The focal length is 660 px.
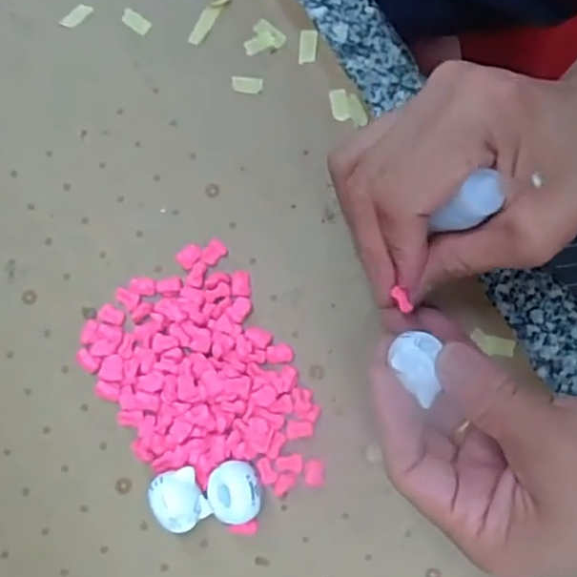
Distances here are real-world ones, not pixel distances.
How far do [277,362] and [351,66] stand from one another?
153 mm

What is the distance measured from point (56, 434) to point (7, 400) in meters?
0.029

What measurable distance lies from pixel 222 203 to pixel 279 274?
1.71 inches

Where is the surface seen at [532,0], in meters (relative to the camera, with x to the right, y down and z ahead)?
(0.185, -0.215, 0.495)

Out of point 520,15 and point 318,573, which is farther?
point 520,15

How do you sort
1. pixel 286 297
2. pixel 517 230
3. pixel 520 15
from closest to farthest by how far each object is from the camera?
pixel 517 230 → pixel 286 297 → pixel 520 15

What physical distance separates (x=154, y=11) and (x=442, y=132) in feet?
0.625

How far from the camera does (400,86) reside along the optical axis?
1.070 ft

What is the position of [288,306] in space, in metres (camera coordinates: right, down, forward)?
(0.001, 0.009, 0.298)

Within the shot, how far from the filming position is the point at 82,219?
0.327 meters

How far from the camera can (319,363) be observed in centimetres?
29.0

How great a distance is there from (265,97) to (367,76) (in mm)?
52

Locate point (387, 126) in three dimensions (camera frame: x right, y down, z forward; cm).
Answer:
(3.7, -5.9, 24.5)

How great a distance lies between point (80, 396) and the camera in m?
0.306

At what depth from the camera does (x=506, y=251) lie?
0.232m

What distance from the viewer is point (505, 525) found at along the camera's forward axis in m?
0.216

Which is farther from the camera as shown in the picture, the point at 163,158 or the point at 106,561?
the point at 163,158

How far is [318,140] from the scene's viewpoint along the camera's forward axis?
31.0 cm

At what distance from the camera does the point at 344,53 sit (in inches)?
13.18

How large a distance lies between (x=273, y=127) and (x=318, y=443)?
0.148m

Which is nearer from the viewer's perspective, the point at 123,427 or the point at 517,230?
the point at 517,230

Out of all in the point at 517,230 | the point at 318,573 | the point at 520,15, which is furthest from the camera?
the point at 520,15

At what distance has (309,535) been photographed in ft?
0.904
